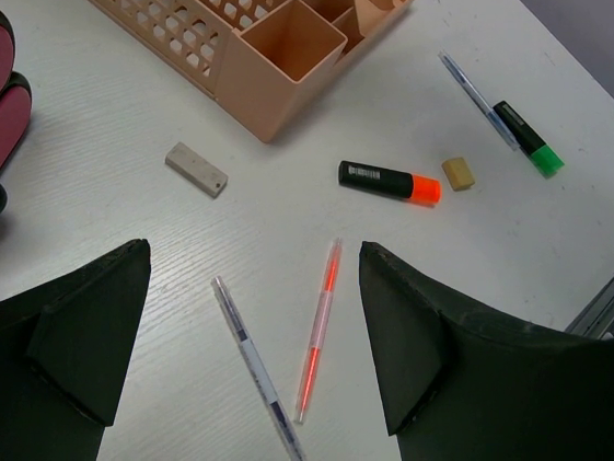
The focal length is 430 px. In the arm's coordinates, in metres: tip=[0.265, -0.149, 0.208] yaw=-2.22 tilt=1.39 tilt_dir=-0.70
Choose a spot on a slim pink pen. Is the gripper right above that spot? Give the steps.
Slim pink pen: at (333, 266)
Going straight down, the gripper lands at: (183, 348)
Gap right in the image ~ 0.122 m
Gap up in the image ~ 0.075 m
Image right, in the arm's axes = (cos(yaw), sin(yaw)) = (cos(-2.22), sin(-2.22)) = (-0.605, -0.797)
Image up, in the arm's axes = (-sin(yaw), cos(yaw)) = (0.797, -0.605)
Move = gap right * image right + gap up * image up = 0.122 * (-0.605, -0.797) + 0.075 * (0.797, -0.605) = (-0.014, -0.143) m
Target = tip + move = (0.265, -0.149) + (-0.014, -0.143) = (0.251, -0.292) m
Length of the move = sqrt((-0.014)**2 + (-0.143)**2) = 0.144 m
Lined up (within 0.02 m)? 0.144 >= 0.02, so no
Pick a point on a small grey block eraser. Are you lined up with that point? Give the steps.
Small grey block eraser: at (184, 160)
Going straight down, the gripper lands at: (183, 348)
Gap right in the image ~ -0.016 m
Gap up in the image ~ 0.152 m
Image right, in the arm's axes = (cos(yaw), sin(yaw)) = (cos(-2.22), sin(-2.22)) = (-0.605, -0.797)
Image up, in the arm's axes = (-sin(yaw), cos(yaw)) = (0.797, -0.605)
Move = gap right * image right + gap up * image up = -0.016 * (-0.605, -0.797) + 0.152 * (0.797, -0.605) = (0.131, -0.079) m
Target = tip + move = (0.265, -0.149) + (0.131, -0.079) = (0.396, -0.228) m
Length of the move = sqrt(0.131**2 + (-0.079)**2) = 0.153 m
Lined up (within 0.02 m)? 0.153 >= 0.02, so no
